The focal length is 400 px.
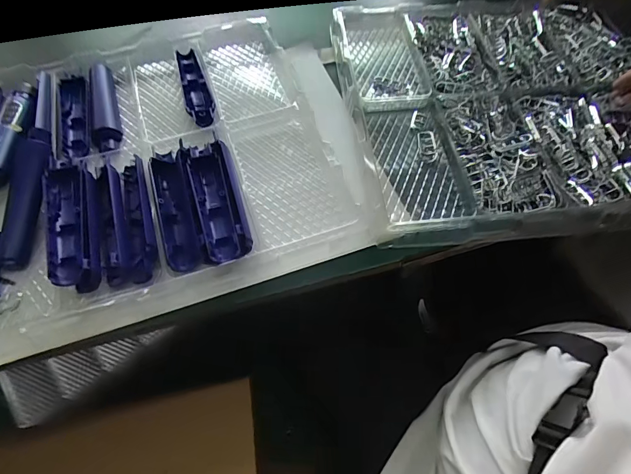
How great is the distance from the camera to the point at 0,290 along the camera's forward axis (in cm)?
43.0

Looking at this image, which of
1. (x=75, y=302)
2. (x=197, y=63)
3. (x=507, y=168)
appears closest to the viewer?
(x=75, y=302)

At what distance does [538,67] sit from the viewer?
22.14 inches

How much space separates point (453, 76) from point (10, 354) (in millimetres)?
612

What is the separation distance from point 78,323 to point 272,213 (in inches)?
8.91

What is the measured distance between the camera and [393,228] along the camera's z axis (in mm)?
426

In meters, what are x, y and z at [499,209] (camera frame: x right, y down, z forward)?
(0.204, -0.030, 0.446)

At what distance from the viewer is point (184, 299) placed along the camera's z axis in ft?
1.35

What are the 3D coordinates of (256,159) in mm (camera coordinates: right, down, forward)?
(-75, -98, 512)

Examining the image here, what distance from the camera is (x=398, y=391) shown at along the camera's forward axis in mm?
767

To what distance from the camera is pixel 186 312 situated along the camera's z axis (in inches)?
16.45

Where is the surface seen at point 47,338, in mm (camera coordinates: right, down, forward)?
(-257, 98, 387)

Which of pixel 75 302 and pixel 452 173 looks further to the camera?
pixel 452 173

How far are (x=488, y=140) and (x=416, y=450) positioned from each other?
0.37 m

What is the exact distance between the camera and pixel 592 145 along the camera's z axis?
486 mm

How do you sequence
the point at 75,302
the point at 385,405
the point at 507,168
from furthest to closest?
the point at 385,405 → the point at 507,168 → the point at 75,302

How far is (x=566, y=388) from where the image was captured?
34.1cm

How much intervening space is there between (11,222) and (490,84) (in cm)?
61.7

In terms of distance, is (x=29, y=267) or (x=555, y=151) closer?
(x=29, y=267)

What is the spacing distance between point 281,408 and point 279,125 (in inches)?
21.20

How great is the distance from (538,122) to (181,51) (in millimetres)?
531

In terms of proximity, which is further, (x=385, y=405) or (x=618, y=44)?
(x=385, y=405)

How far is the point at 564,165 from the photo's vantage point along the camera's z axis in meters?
0.48
